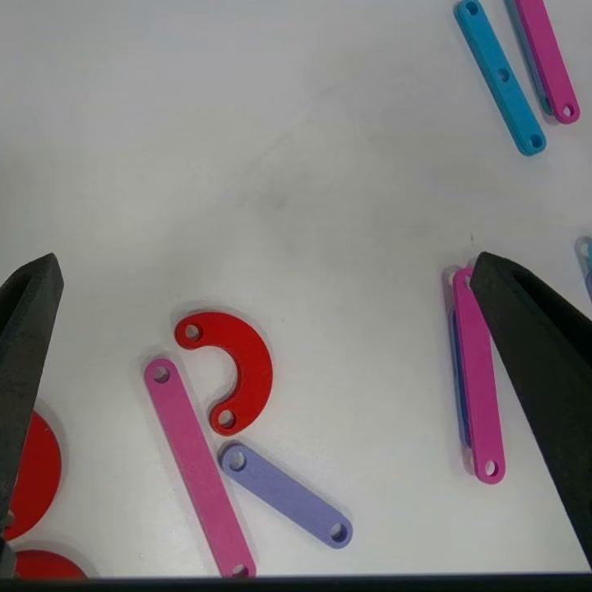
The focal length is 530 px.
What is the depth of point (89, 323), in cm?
28.4
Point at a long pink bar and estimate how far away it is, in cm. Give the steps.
Pixel: (474, 334)
Edge pixels: (465, 268), (491, 483)
Size in the image = √((491 - 465)² + (483 - 268)²) = 217 px
Real size ≈ 13.1 cm
Depth = focal length × real size / size in the image = 530 × 13.1 / 217 = 32.0 cm
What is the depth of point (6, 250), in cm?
28.1
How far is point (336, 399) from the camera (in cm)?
31.0
